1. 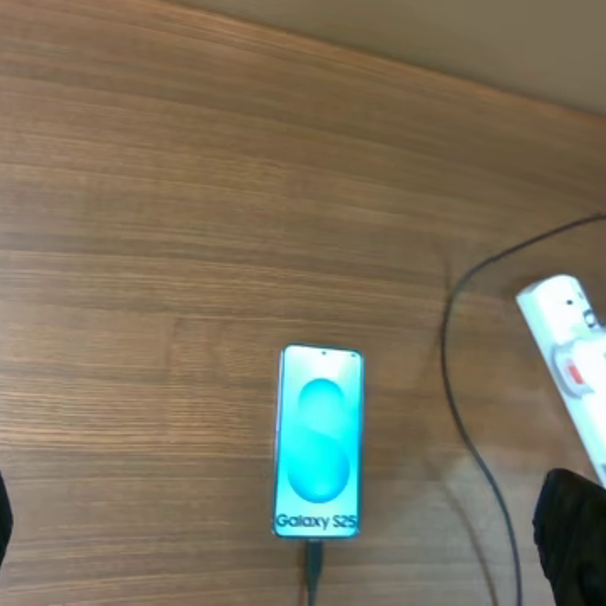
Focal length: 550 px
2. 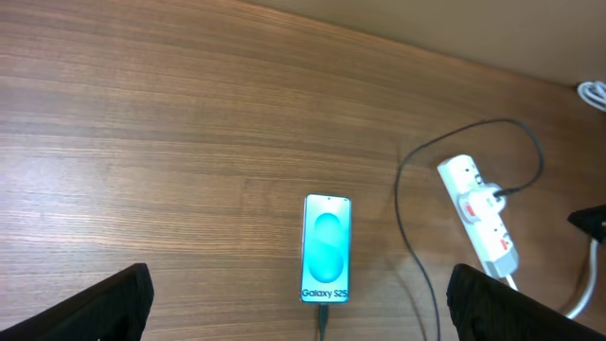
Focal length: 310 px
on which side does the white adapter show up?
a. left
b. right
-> b. right
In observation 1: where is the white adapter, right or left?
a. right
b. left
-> a. right
